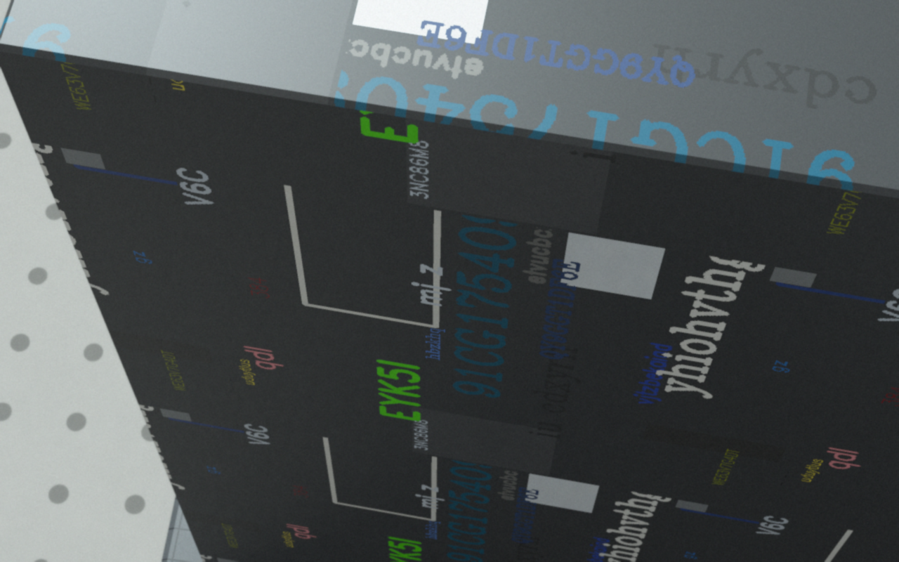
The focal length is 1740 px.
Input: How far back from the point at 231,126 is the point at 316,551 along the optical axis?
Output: 18.4 cm.
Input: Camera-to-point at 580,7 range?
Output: 23.6 cm.
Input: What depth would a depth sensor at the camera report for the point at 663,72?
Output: 23.2 cm.
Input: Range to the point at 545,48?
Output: 23.3 cm.
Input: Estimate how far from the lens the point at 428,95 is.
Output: 23.0 cm.
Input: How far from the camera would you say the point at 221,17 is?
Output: 23.5 cm.
